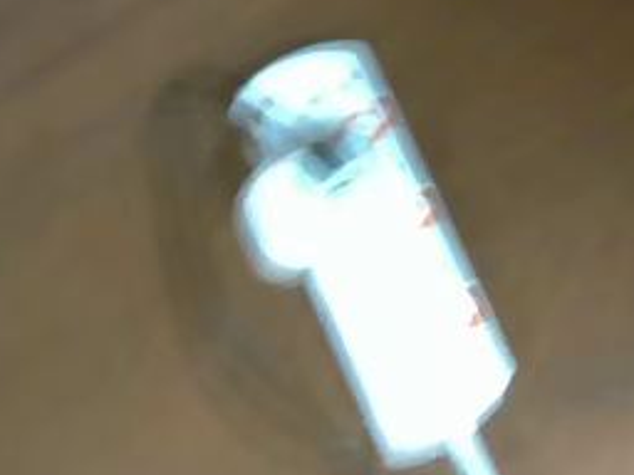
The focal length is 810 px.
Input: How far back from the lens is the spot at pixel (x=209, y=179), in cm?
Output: 45.0 centimeters
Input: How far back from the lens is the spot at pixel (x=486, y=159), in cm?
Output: 42.3 centimeters
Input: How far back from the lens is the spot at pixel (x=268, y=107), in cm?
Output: 42.3 centimeters
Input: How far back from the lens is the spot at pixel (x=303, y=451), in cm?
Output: 41.3 centimeters
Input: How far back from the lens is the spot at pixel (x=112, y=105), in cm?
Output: 46.9 centimeters
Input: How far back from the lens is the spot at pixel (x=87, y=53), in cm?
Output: 47.8 centimeters
